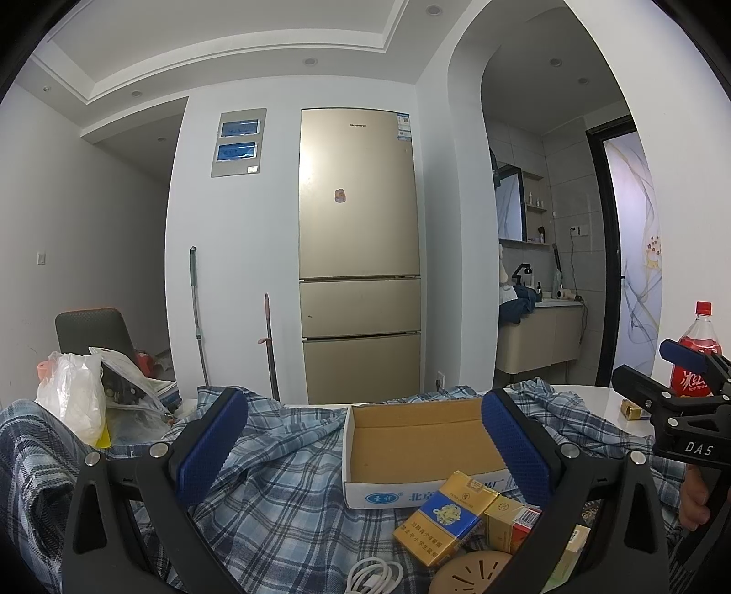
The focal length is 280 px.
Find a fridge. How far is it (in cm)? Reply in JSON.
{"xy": [359, 223], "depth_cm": 115.6}
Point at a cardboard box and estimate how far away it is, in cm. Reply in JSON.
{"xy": [399, 450], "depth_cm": 34.6}
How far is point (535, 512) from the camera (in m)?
0.139
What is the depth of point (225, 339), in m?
1.576
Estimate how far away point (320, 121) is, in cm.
107.0
